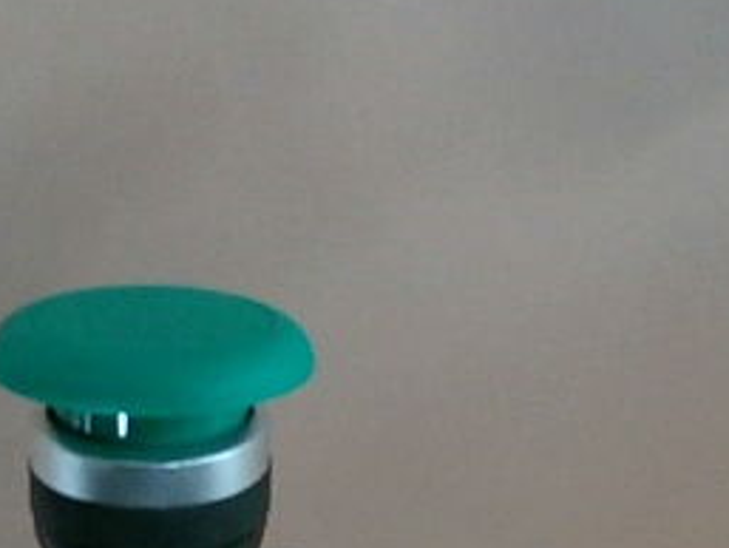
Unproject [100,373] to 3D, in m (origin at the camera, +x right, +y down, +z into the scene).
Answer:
(-0.029, 0.011, 0.116)

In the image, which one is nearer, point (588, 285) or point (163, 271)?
point (163, 271)

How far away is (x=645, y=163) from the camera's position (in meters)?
0.315

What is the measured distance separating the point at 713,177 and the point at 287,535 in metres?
0.163

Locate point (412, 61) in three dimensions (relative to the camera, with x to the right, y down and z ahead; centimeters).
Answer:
(1.2, -5.6, 29.4)

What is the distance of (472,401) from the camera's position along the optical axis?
33.4 cm

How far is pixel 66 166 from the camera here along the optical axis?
0.948 feet

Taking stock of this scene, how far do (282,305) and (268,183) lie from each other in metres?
0.036

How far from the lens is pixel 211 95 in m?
0.289

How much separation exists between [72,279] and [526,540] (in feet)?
0.541

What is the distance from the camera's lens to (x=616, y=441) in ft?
1.136

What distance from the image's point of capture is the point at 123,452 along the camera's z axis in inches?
4.61

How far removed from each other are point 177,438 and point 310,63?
0.186m

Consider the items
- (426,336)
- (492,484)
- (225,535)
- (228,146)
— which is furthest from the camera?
(492,484)

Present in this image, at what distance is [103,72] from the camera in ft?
0.925

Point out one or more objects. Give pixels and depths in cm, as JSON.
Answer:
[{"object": "button", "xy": [151, 347], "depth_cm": 12.1}]

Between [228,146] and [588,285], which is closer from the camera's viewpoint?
[228,146]

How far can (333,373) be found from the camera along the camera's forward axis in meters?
0.323
